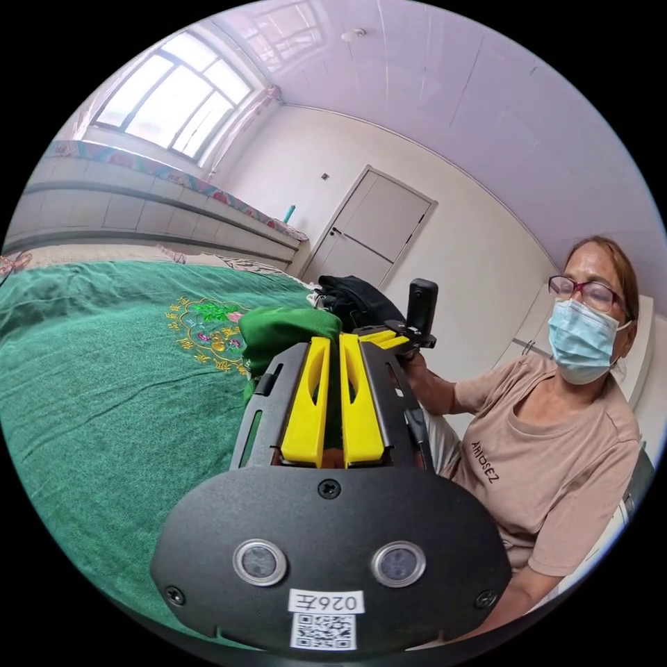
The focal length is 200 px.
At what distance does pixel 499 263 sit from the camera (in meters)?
2.360

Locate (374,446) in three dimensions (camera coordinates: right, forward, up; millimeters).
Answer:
(14, 65, -39)

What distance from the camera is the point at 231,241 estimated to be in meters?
1.636

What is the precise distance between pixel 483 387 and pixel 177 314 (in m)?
0.875

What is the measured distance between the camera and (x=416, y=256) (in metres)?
2.623

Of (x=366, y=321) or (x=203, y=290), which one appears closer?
(x=203, y=290)

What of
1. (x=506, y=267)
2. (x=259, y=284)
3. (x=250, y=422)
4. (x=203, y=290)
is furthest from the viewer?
(x=506, y=267)

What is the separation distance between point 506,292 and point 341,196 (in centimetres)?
307.5

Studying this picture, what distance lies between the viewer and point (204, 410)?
260 mm

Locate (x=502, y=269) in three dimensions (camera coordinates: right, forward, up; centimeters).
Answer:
(268.7, 237.5, 113.9)

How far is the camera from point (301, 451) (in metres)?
0.063

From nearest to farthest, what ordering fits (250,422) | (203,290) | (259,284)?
(250,422) < (203,290) < (259,284)

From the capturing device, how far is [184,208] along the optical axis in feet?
3.087

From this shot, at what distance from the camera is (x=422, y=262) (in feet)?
8.618

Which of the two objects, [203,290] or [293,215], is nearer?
[203,290]

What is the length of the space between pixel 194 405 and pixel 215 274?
0.637m

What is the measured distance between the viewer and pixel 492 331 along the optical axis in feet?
8.643

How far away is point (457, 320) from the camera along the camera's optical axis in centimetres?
270.9

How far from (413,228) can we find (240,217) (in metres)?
2.361

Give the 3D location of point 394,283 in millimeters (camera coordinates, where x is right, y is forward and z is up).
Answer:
(859, 2801, 858)

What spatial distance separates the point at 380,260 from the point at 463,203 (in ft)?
5.638

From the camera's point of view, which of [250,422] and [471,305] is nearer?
[250,422]

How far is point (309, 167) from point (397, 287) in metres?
2.469
